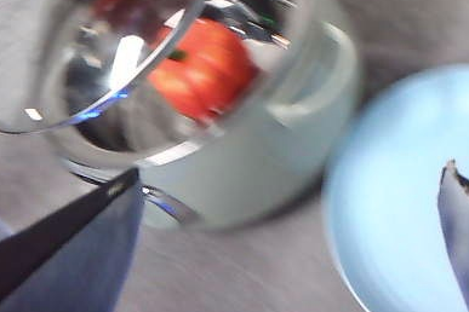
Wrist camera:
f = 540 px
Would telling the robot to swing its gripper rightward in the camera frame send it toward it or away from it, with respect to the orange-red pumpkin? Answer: away from it
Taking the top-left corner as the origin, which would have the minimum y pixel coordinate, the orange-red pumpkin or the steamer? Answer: the orange-red pumpkin
